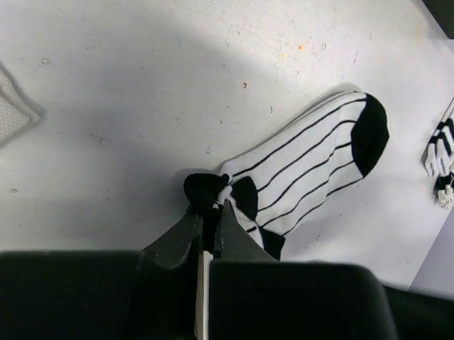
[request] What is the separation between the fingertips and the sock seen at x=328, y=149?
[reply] 10 cm
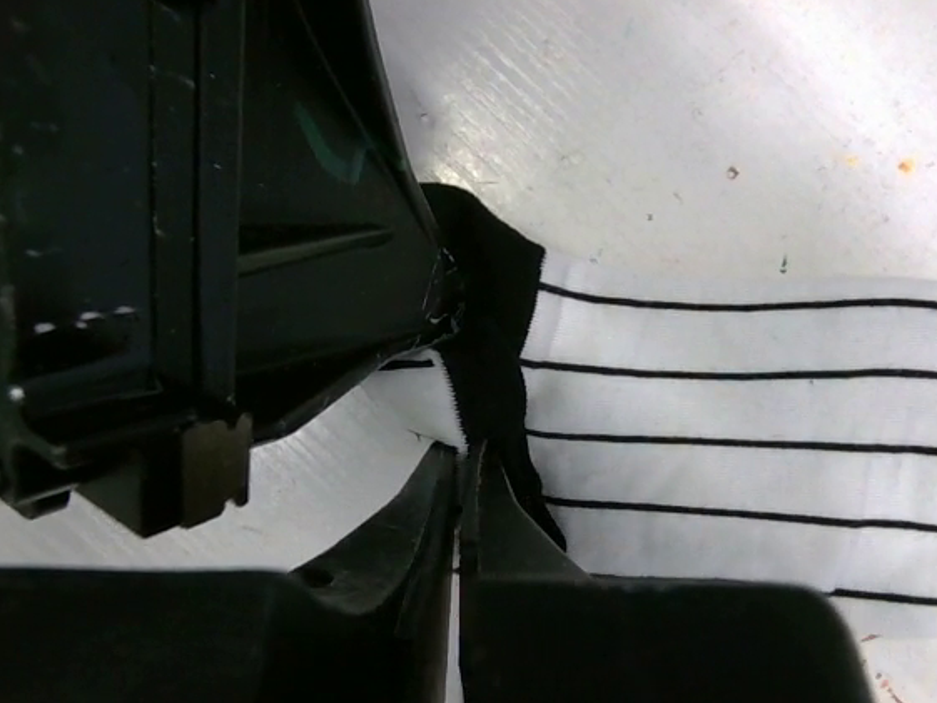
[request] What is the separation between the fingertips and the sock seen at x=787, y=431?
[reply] 8 cm
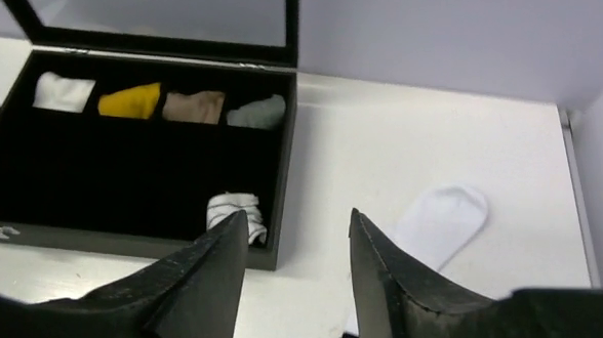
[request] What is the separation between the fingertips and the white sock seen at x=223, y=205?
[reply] 33 cm
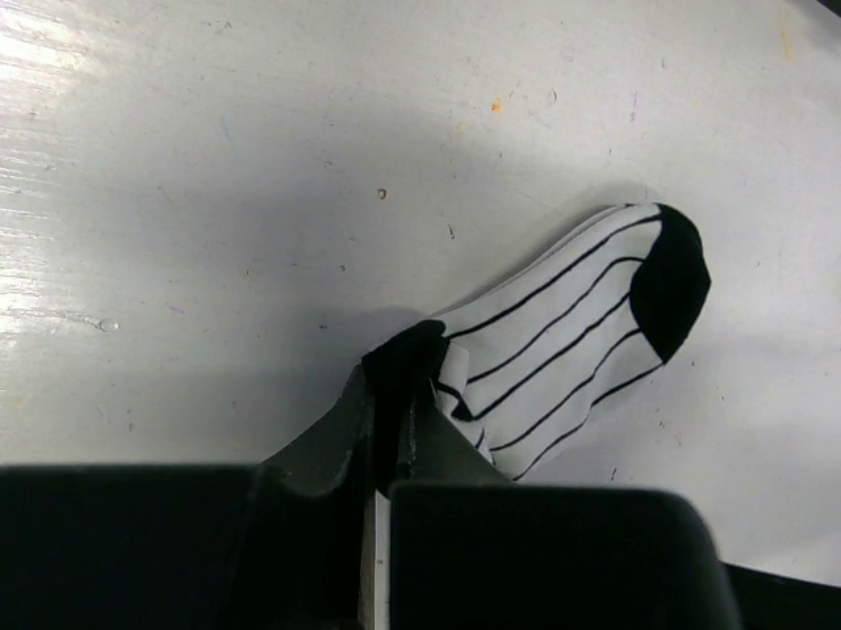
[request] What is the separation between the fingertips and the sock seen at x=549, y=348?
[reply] 6 cm
